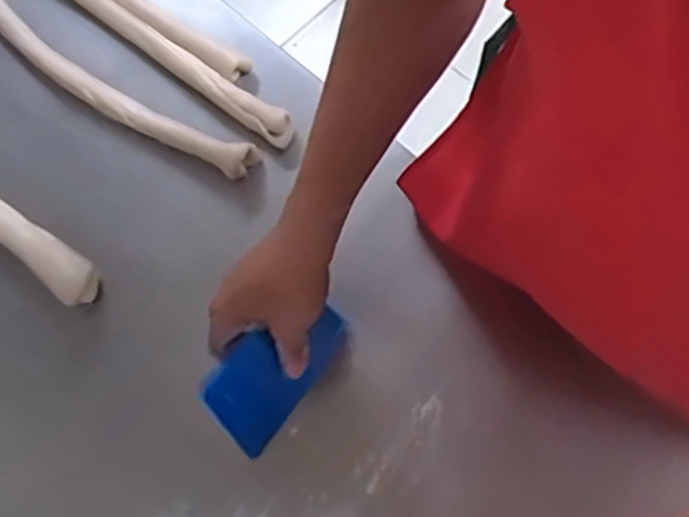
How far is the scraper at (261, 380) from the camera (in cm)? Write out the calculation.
Edge pixels: (327, 304), (225, 431)
True span ≈ 13.1 cm
Span in pixels = √((327 − 225)² + (431 − 304)²) = 163 px
Focal length ≈ 710 px
Depth = focal length × true span ÷ span in pixels = 710 × 13.1 ÷ 163 = 57.1 cm
